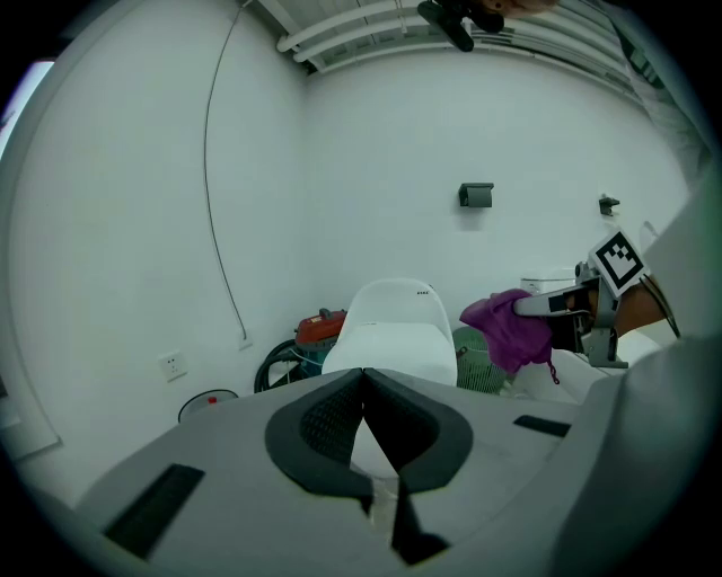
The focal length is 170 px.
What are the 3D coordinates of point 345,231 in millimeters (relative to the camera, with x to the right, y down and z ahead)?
(-102, -361, 1094)

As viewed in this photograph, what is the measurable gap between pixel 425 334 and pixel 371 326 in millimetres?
203

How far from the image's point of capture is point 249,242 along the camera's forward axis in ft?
2.46

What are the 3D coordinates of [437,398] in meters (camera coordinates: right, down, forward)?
(0.035, 0.052, 0.067)

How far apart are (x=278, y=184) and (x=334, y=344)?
0.99m

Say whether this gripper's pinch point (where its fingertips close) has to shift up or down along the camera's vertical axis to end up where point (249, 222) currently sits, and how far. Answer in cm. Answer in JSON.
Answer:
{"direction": "up", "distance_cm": 37.4}

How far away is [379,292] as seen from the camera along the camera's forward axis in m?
0.75

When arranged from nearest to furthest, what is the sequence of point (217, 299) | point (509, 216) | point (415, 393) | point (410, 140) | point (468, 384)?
1. point (415, 393)
2. point (217, 299)
3. point (468, 384)
4. point (509, 216)
5. point (410, 140)

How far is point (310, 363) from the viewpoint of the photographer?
80.3cm

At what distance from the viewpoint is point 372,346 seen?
503 millimetres

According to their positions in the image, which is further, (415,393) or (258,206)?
(258,206)

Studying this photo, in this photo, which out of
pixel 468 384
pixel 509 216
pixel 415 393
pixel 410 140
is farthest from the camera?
pixel 410 140

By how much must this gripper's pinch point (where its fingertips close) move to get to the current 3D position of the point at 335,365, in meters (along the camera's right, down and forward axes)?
(-0.080, 0.173, 0.345)

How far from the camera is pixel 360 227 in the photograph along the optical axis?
1.06 m

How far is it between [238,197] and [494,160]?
146.0cm

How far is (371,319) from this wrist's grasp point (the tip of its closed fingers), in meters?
0.60

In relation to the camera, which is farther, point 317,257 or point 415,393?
point 317,257

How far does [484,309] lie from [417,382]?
21.7 centimetres

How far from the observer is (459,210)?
87.0 cm

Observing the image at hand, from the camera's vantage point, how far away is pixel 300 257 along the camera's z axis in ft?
3.70

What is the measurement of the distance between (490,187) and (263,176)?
125.3 cm

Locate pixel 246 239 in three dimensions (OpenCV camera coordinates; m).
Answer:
(-0.562, -0.229, 0.730)

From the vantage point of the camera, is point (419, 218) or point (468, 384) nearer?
point (468, 384)

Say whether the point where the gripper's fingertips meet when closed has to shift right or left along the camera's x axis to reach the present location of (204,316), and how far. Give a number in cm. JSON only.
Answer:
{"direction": "left", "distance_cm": 63.2}

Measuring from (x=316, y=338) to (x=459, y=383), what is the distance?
2.525 ft

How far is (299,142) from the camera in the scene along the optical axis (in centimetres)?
104.2

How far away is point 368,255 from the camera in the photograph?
3.516 ft
